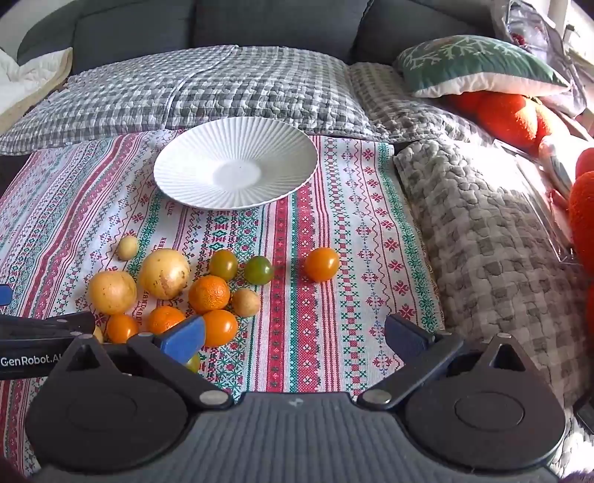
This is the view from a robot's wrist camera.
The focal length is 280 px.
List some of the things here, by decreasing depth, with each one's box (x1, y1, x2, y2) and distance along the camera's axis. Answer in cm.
gray checkered blanket: [0, 46, 490, 155], 44.0 cm
white fluted plate: [154, 117, 318, 210], 37.5 cm
yellow potato: [116, 235, 139, 261], 26.4 cm
orange tomato: [304, 247, 340, 282], 25.7 cm
green tomato: [209, 250, 238, 282], 25.5 cm
green tomato: [244, 256, 274, 285], 25.5 cm
yellow potato: [231, 288, 261, 318], 23.2 cm
gray checkered blanket: [394, 140, 594, 475], 22.8 cm
yellow potato: [138, 249, 190, 300], 22.8 cm
orange tomato: [188, 275, 230, 315], 22.2 cm
orange tomato: [202, 309, 238, 347], 21.4 cm
orange tomato: [147, 305, 186, 335], 20.6 cm
orange tomato: [105, 314, 139, 344], 20.4 cm
yellow potato: [88, 271, 137, 315], 20.3 cm

